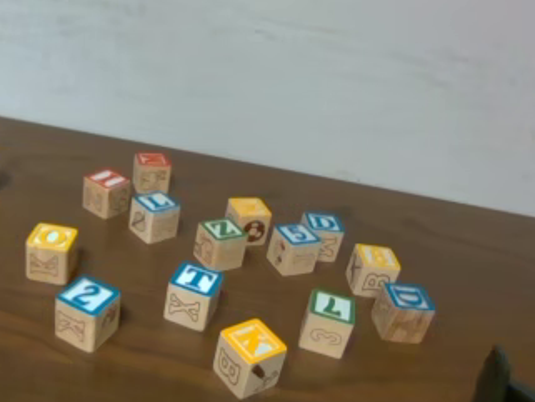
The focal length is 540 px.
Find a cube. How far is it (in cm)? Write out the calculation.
Position in the image: (192, 297)
Endpoints: (183, 324), (202, 267)
Size in pixels = √((202 − 183)² + (324 − 267)²) = 60 px
Actual size ≈ 4.0 cm
Distance = focal length × actual size ÷ size in pixels = 540 × 4.0 ÷ 60 = 36.0 cm
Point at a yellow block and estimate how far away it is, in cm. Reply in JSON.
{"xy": [252, 337], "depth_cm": 31.5}
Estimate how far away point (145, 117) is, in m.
0.61
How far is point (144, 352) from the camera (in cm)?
33.9
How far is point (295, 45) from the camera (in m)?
0.55
